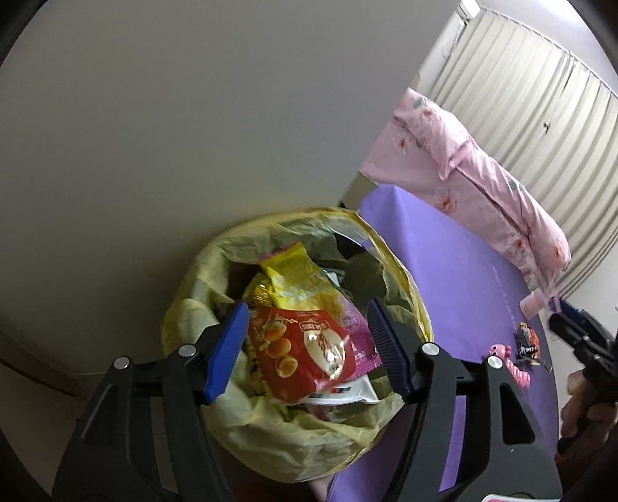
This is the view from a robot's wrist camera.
| the surface at <501, 221> camera depth | 58.2 cm. |
| distance from camera to the surface at <385, 178> | 97.1 cm. |
| Euclidean distance the surface at <348, 311> to the surface at <105, 296> | 25.2 cm. |
| the surface at <295, 78> distance to camera | 12.4 cm. |
